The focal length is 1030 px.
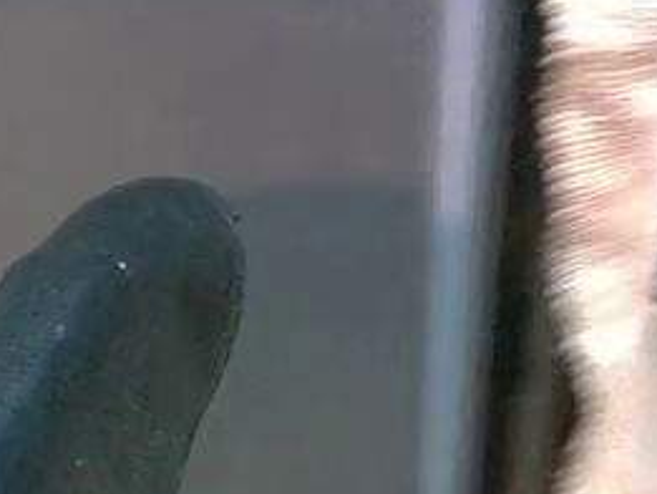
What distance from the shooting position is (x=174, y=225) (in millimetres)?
82

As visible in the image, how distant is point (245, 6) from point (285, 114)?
0.022 metres

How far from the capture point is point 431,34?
6.89 inches

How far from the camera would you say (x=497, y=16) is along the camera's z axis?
6.85 inches

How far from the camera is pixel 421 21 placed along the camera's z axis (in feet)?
0.572

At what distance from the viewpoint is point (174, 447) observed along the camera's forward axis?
0.263 feet

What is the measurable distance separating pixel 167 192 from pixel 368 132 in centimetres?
9.5

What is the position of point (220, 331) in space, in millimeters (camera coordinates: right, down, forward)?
(-9, 7, 89)

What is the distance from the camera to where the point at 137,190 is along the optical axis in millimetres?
100

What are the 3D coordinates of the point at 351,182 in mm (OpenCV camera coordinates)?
(5, -12, 196)

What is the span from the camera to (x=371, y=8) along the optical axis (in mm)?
176

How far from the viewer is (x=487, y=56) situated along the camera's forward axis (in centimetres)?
17.8

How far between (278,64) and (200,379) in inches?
4.46

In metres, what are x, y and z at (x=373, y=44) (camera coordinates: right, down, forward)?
(0.008, -0.036, 0.179)

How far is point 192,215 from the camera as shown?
8.5cm
